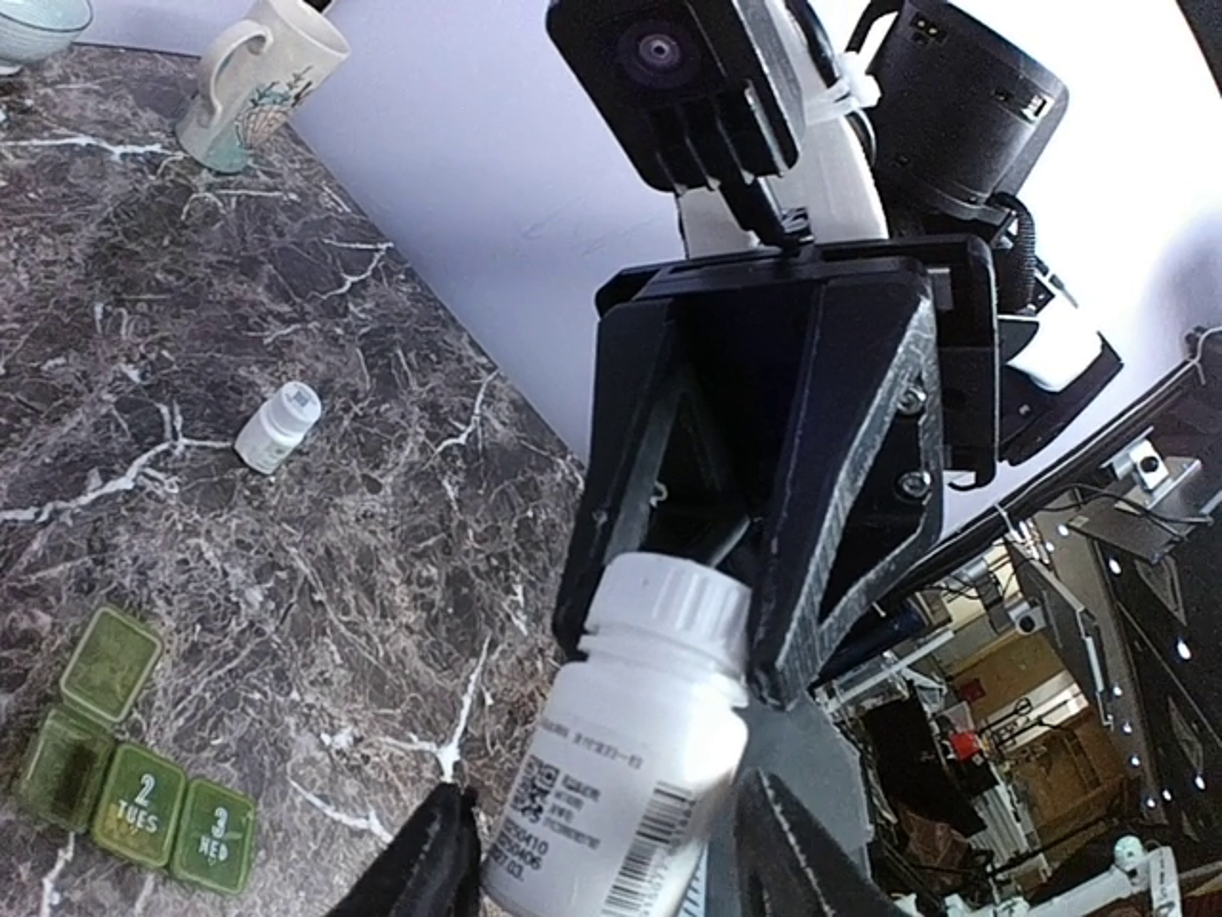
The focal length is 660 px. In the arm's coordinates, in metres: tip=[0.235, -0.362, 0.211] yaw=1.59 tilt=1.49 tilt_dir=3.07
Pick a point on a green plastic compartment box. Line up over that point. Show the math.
Green plastic compartment box: at (111, 663)
Where the gripper would land: (610, 808)
Gap right in the picture ≈ -0.070 m
Gap up in the picture ≈ 0.062 m
Picture right, in the arm's axes = (cos(yaw), sin(yaw)) = (cos(1.59), sin(1.59)) = (-0.019, 1.000)
Picture up, in the arm's axes = (-sin(yaw), cos(yaw)) = (-1.000, -0.019)
Move = gap right × picture right + gap up × picture up = -0.070 × (-0.019, 1.000) + 0.062 × (-1.000, -0.019) = (-0.061, -0.071) m
Goal = tip + move = (0.235, -0.362) + (-0.061, -0.071) = (0.174, -0.433) m
Length of the move = √((-0.061)² + (-0.071)²) = 0.094 m
Lined up before the move (within 0.02 m)? 0.094 ≥ 0.02, so no
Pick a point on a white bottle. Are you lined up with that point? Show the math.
White bottle: at (621, 788)
Where the gripper would land: (610, 808)
Gap right in the picture ≈ -0.010 m
Gap up in the picture ≈ -0.005 m (measured parallel to the ground, though from here the point appears above the landing spot)
Picture right, in the arm's axes = (cos(yaw), sin(yaw)) = (cos(1.59), sin(1.59)) = (-0.019, 1.000)
Picture up, in the arm's axes = (-sin(yaw), cos(yaw)) = (-1.000, -0.019)
Move = gap right × picture right + gap up × picture up = -0.010 × (-0.019, 1.000) + (-0.005) × (-1.000, -0.019) = (0.005, -0.010) m
Goal = tip + move = (0.235, -0.362) + (0.005, -0.010) = (0.240, -0.372) m
Length of the move = √(0.005² + (-0.010)²) = 0.011 m
Lined up (within 0.02 m)? 0.011 < 0.02, so yes
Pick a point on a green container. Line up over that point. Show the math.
Green container: at (146, 784)
Where the gripper would land: (610, 808)
Gap right in the picture ≈ -0.038 m
Gap up in the picture ≈ 0.036 m
Picture right, in the arm's axes = (cos(yaw), sin(yaw)) = (cos(1.59), sin(1.59)) = (-0.019, 1.000)
Picture up, in the arm's axes = (-sin(yaw), cos(yaw)) = (-1.000, -0.019)
Move = gap right × picture right + gap up × picture up = -0.038 × (-0.019, 1.000) + 0.036 × (-1.000, -0.019) = (-0.035, -0.039) m
Goal = tip + move = (0.235, -0.362) + (-0.035, -0.039) = (0.200, -0.401) m
Length of the move = √((-0.035)² + (-0.039)²) = 0.052 m
Lined up before the move (within 0.02 m)? 0.052 ≥ 0.02, so no
